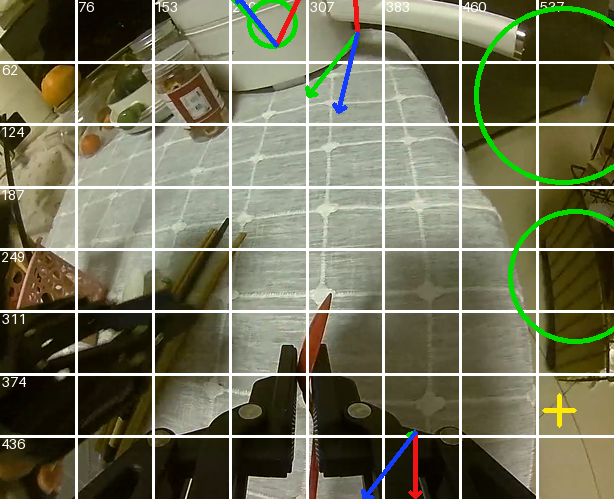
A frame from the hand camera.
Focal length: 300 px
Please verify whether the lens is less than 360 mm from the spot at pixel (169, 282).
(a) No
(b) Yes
b
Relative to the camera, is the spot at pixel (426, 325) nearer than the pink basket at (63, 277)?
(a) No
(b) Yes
b
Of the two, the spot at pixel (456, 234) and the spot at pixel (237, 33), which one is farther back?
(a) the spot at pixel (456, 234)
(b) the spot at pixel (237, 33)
b
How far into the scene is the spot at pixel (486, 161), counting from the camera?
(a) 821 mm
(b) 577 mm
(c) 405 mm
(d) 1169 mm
b
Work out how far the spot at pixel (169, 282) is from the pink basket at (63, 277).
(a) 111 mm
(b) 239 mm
a
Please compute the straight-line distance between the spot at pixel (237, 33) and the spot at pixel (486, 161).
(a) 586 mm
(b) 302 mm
a
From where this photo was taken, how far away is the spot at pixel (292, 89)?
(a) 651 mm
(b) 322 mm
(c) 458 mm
b
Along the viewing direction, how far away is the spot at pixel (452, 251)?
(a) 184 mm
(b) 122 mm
a
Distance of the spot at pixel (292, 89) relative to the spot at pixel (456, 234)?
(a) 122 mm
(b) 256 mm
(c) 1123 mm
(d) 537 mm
b
